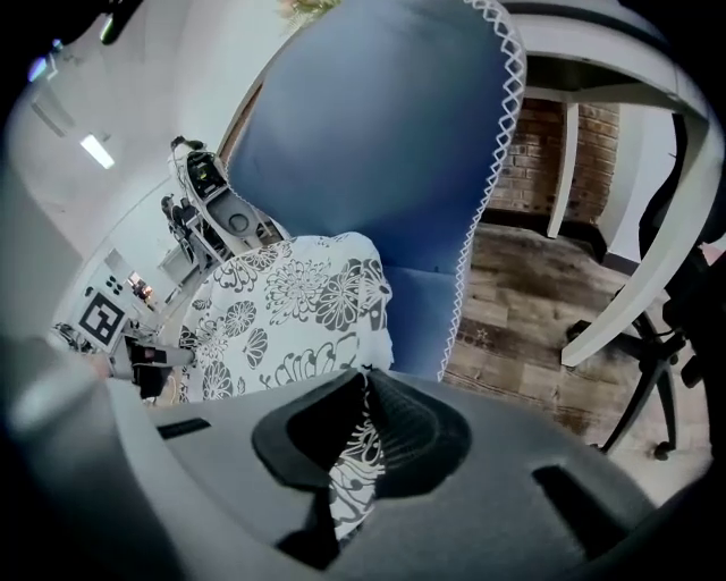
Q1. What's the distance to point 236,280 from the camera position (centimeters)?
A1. 24 cm

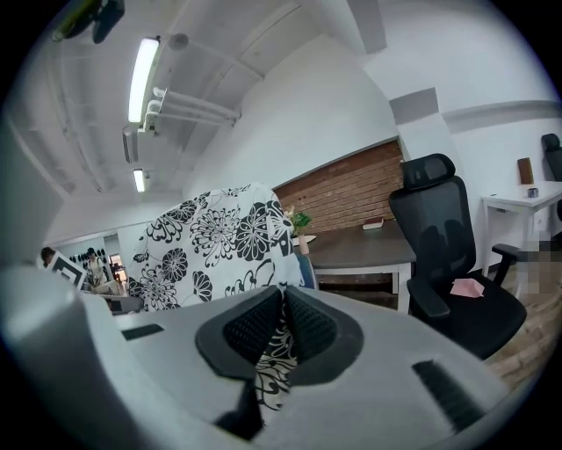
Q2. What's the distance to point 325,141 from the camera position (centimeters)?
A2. 112 cm

